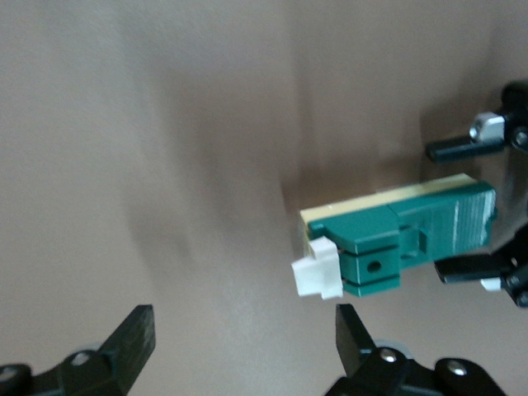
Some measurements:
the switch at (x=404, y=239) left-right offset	3.8 in right
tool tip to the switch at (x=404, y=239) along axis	1.4 in
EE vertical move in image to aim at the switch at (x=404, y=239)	Up
